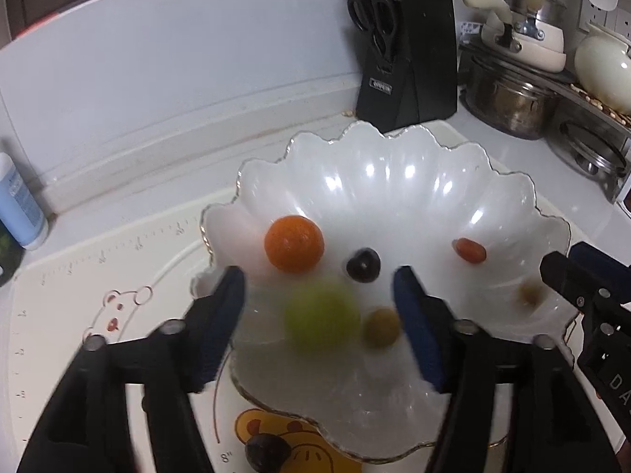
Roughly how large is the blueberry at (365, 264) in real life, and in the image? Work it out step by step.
Real span ≈ 2.6 cm
Edge pixels: (353, 279), (376, 253)
Apparent span = √((376 - 353)² + (279 - 253)²) = 35 px
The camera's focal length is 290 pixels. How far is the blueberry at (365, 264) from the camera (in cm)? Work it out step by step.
Distance from the camera = focal length × real span / apparent span = 290 × 2.6 / 35 = 21.5 cm
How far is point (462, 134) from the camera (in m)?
0.429
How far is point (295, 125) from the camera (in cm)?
43.7
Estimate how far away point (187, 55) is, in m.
0.305
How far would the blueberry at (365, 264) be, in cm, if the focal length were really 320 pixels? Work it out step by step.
Distance from the camera = focal length × real span / apparent span = 320 × 2.6 / 35 = 23.8 cm
